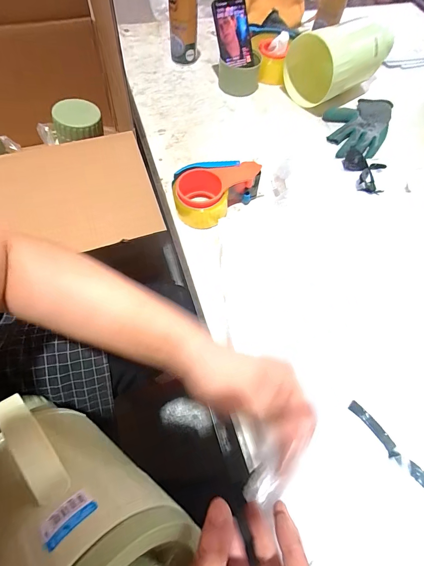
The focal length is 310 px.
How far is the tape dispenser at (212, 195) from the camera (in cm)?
54.2
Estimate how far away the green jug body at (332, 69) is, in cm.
70.6
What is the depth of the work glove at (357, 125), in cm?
68.0
